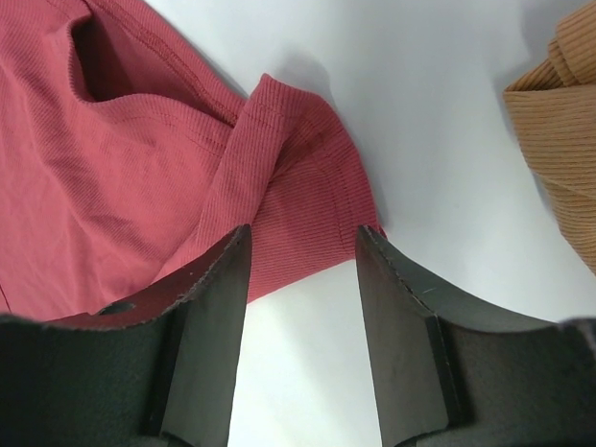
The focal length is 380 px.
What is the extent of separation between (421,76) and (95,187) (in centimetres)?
20.6

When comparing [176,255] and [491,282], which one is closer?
[491,282]

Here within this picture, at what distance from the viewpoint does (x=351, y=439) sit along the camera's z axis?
220mm

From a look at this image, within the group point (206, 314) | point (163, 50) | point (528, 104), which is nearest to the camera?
point (206, 314)

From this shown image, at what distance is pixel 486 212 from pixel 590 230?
40mm

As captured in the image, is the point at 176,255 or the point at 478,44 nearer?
the point at 478,44

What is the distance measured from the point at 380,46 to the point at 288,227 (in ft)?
0.270

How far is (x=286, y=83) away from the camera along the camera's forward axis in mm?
162

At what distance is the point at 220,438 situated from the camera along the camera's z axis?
0.099 metres

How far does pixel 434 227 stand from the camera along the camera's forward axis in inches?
6.06

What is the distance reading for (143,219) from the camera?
0.230 metres

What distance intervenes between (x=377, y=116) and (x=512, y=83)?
1.90 inches

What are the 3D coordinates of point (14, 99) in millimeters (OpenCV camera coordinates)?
(-189, -83, 250)

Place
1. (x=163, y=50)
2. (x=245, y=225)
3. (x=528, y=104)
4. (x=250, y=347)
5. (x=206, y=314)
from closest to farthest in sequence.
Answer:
(x=206, y=314)
(x=528, y=104)
(x=245, y=225)
(x=163, y=50)
(x=250, y=347)

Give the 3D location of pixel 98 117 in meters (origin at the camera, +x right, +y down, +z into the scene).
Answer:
(-0.106, -0.056, 0.200)

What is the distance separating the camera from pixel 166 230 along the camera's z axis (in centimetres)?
22.3

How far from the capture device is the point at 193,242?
190mm

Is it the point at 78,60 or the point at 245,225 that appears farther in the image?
the point at 78,60

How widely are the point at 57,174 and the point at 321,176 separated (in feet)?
0.600

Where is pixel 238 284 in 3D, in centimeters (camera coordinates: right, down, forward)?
(-1.9, 1.9, 11.9)

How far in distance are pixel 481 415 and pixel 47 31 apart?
0.897ft

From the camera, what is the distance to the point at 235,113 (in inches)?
6.93

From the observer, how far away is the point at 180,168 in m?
0.201
